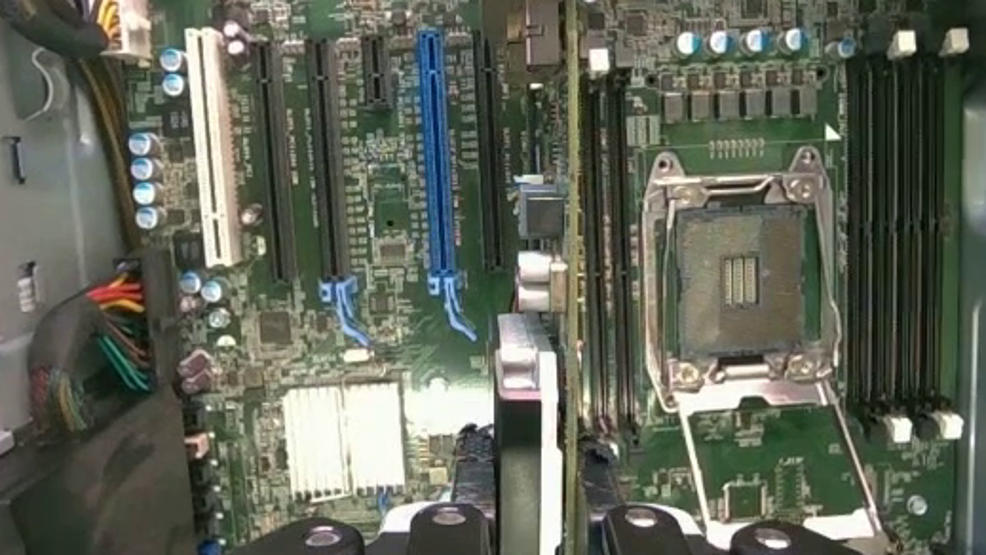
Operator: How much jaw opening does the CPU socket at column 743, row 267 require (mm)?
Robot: It measures about 75 millimeters.
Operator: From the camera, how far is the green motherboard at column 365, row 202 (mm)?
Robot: It's 285 millimeters away.
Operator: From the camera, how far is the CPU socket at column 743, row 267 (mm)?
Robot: Estimated at 293 millimeters.
